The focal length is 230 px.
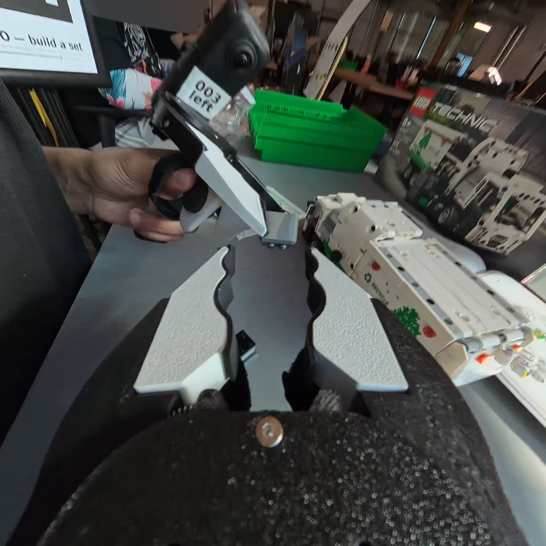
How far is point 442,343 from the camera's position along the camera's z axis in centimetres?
14.8

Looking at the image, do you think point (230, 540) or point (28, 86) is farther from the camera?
point (28, 86)

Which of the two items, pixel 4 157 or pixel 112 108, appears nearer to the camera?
pixel 4 157

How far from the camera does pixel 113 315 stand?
0.683 feet

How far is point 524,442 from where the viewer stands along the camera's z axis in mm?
192

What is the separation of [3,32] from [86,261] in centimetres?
40.7

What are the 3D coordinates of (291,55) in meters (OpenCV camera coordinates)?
(0.089, -1.077, 1.133)

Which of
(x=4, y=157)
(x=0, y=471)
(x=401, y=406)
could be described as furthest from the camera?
(x=4, y=157)

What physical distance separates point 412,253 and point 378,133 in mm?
442

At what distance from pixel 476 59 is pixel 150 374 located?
24.926 ft

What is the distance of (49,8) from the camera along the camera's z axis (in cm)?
37.6

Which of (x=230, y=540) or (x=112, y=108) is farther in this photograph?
(x=112, y=108)

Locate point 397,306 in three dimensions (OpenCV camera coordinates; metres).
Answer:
(0.098, 0.027, 0.181)

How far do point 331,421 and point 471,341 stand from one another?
5.58 inches

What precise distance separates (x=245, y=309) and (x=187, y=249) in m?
0.112

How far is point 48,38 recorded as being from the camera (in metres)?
0.387

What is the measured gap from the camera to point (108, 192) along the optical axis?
0.681 ft

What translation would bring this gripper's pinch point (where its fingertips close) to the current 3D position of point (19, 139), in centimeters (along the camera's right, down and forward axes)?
(-19.6, -8.8, 2.5)

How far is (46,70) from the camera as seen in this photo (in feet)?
1.310

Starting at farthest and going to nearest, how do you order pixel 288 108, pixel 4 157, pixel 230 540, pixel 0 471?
pixel 288 108 > pixel 4 157 > pixel 0 471 > pixel 230 540

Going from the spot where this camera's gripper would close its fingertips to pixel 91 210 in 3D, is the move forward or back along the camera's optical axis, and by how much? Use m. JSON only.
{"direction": "forward", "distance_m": 0.079}

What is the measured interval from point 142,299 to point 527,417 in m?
0.375

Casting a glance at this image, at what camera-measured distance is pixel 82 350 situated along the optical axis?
0.601 ft

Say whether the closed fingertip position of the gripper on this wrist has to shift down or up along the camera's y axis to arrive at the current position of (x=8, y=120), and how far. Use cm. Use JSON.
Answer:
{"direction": "up", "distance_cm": 9.6}

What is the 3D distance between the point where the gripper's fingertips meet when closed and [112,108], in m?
1.045

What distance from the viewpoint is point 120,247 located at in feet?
0.878

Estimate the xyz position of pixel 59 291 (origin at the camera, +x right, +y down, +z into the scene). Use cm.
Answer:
(-19.3, 1.6, 20.7)
